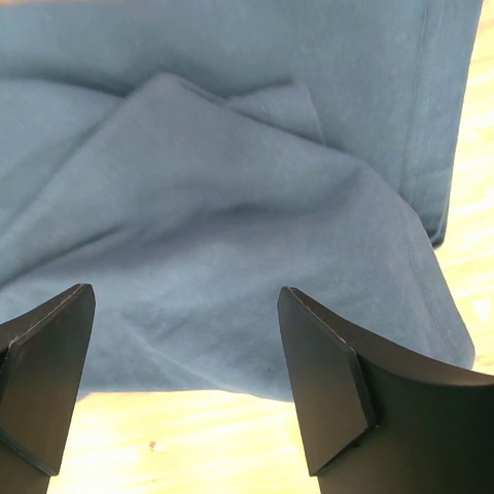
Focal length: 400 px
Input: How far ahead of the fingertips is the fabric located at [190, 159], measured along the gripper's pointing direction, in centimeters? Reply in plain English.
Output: To be level with the fabric located at [190, 159], the gripper must still advance 9.7 cm.
